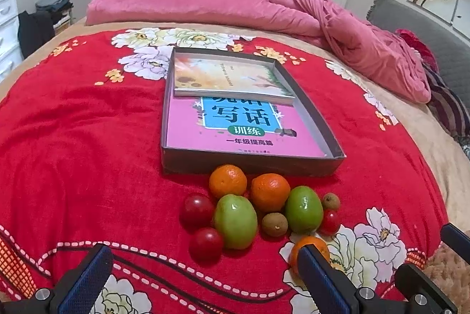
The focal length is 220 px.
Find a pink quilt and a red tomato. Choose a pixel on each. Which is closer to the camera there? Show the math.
Pink quilt: pixel (300, 12), depth ≈ 63.7 cm
Red tomato: pixel (207, 243), depth ≈ 18.4 cm
Depths: 18.4 < 63.7
Closer: red tomato
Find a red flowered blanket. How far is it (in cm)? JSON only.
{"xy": [63, 170], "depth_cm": 21.4}
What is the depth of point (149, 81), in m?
0.333
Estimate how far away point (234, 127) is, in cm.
29.0
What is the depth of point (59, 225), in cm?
18.1
